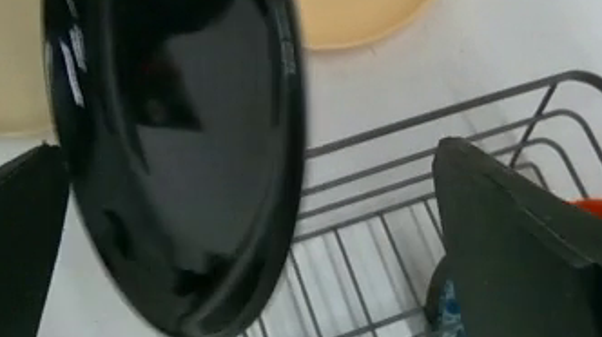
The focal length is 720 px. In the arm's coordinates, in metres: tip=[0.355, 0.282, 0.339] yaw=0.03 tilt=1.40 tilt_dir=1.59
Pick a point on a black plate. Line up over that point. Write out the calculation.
Black plate: at (173, 80)
Going straight down, the gripper lands at: (249, 205)
Gap right in the picture: about -0.023 m
Gap up in the picture: about 0.048 m
Picture right, in the arm's axes = (cos(yaw), sin(yaw)) = (cos(0.03), sin(0.03)) = (1.000, 0.030)
Picture up, in the arm's axes = (-sin(yaw), cos(yaw)) = (-0.030, 1.000)
Move = gap right * picture right + gap up * picture up = -0.023 * (1.000, 0.030) + 0.048 * (-0.030, 1.000) = (-0.024, 0.047) m
Target = tip + move = (0.355, 0.282) + (-0.024, 0.047) = (0.331, 0.329) m
Length of the move = sqrt((-0.024)^2 + 0.047^2) = 0.053 m
Lined up before moving (within 0.02 m)? 0.053 >= 0.02, so no
